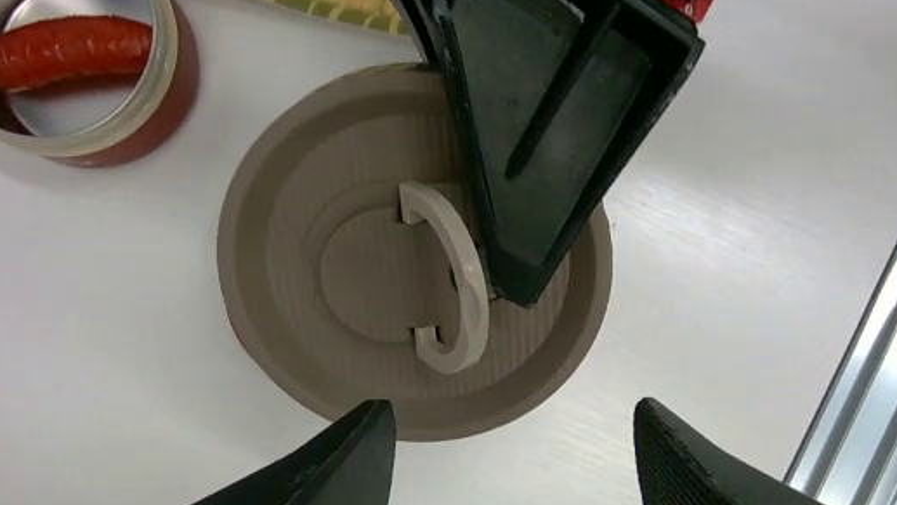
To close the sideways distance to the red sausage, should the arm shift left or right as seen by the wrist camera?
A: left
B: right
A: left
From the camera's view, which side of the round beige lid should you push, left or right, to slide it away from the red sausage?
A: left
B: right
A: left
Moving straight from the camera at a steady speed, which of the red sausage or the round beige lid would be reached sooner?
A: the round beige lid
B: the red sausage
A: the round beige lid
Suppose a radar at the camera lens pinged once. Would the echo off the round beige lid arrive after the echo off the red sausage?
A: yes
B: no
B: no
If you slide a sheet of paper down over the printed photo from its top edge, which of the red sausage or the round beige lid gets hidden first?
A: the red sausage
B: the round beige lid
A: the red sausage
